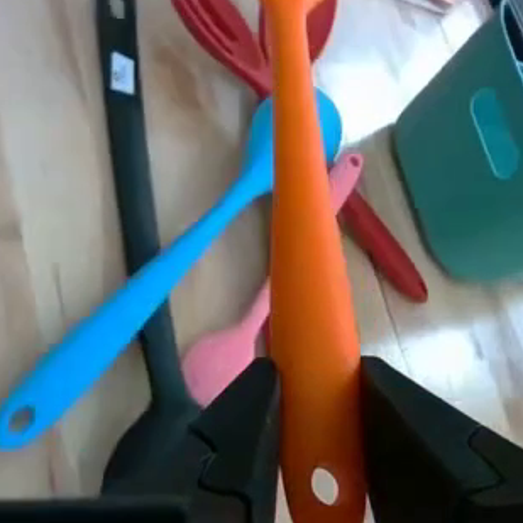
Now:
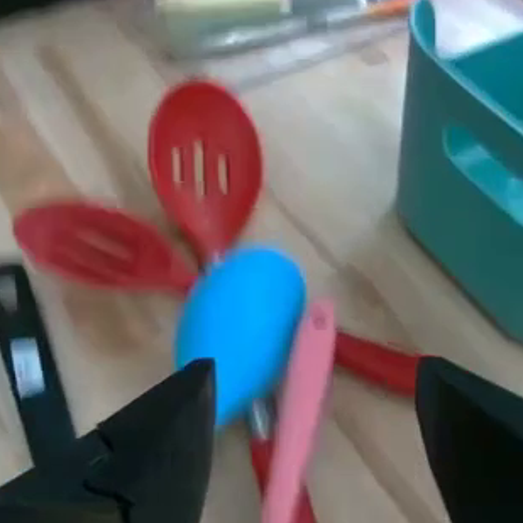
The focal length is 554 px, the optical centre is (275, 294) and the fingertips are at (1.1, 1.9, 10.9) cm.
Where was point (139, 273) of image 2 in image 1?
[235, 59]
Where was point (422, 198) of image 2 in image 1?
[424, 131]
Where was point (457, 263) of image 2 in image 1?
[422, 186]
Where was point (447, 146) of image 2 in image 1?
[473, 103]
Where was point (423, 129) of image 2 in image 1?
[458, 83]
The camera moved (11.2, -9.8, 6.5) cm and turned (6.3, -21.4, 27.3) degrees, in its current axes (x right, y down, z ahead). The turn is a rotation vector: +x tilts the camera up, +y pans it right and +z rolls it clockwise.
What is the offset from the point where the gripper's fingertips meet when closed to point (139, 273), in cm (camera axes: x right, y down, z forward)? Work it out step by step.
Match in image 1: (235, 59)
Lens distortion: small
Corrected for the turn = (235, 59) rotated by (-6.3, 21.4, -27.3) degrees = (348, 120)
Shift in x = 348 - 139 = 209 px
Pixels from centre = 348 - 275 = 73 px
Depth = (focal length * move right - pixels from centre * move ahead) / shift = (554 * 11.2 - 73 * 6.5) / 209 = (6204.8 - 474.5) / 209 = 5730.3 / 209 = 27.4 cm
Right of the camera = (x - centre x) * depth / focal length = (139 - 275) * 27.4 / 554 = -6.7 cm
Down from the camera = (y - centre y) * depth / focal length = (273 - 294) * 27.4 / 554 = -1.0 cm
From the fingertips = (right, down, depth) - fingertips = (-6.7, -1.0, 27.4) - (1.1, 1.9, 10.9) = (-7.8, -2.9, 16.5) cm
Between the fingers? no
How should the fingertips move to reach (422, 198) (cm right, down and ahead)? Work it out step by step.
Match in image 1: (424, 131)
Lens distortion: small
Corrected for the turn = (424, 131) rotated by (-6.3, 21.4, -27.3) degrees = (567, 66)
Shift in x = 567 - 422 = 145 px
Pixels from centre = 567 - 275 = 292 px
Depth = (focal length * move right - pixels from centre * move ahead) / shift = (554 * 11.2 - 292 * 6.5) / 145 = (6204.8 - 1898) / 145 = 4306.8 / 145 = 29.7 cm
Right of the camera = (x - centre x) * depth / focal length = (422 - 275) * 29.7 / 554 = 7.9 cm
Down from the camera = (y - centre y) * depth / focal length = (198 - 294) * 29.7 / 554 = -5.1 cm
From the fingertips = (right, down, depth) - fingertips = (7.9, -5.1, 29.7) - (1.1, 1.9, 10.9) = (6.8, -7.0, 18.8) cm
Between the fingers? no
